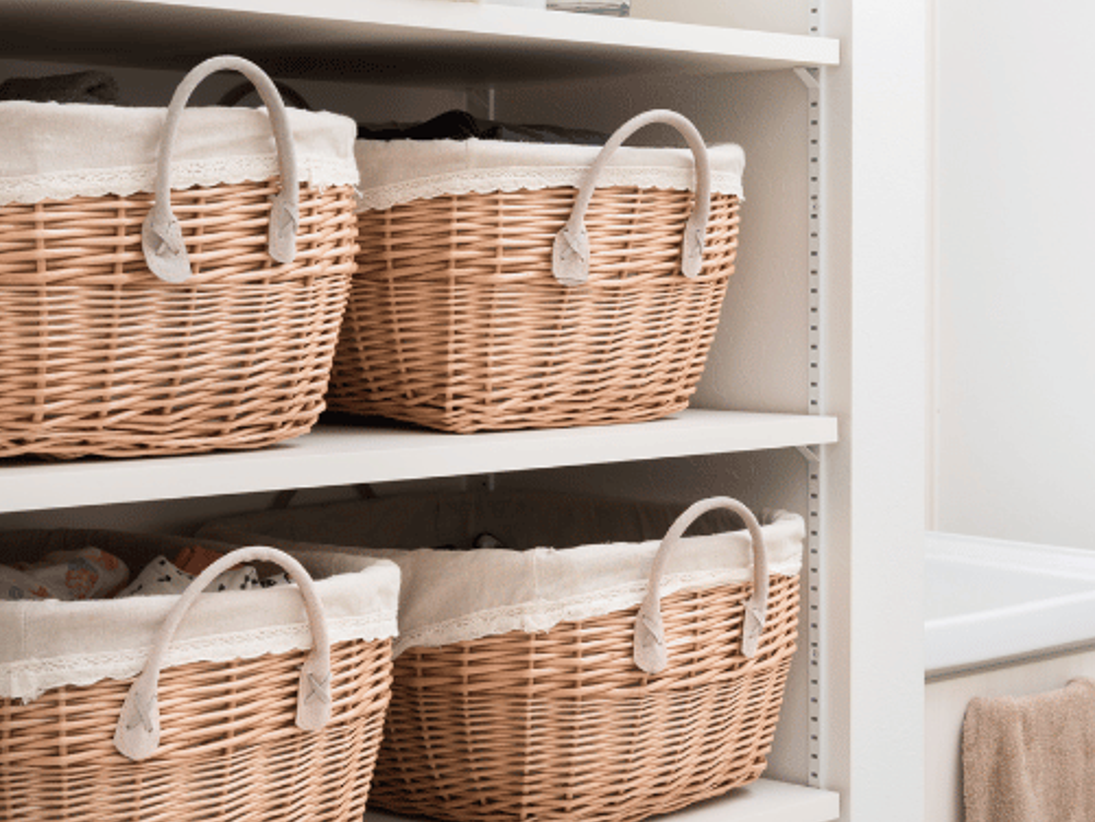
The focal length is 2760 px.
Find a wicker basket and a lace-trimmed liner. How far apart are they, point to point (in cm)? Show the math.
Wicker basket: at (584, 685), depth ≈ 191.1 cm
Lace-trimmed liner: at (510, 576), depth ≈ 189.5 cm
Offset across the image ≈ 9.2 cm
Depth offset = 191.1 - 189.5 = 1.6 cm
Total distance = sqrt(offset across the image^2 + depth offset^2) = sqrt(9.2^2 + 1.6^2) = 9.3 cm
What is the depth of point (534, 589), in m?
1.892
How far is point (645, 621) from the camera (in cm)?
192.3
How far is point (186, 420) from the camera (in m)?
1.727
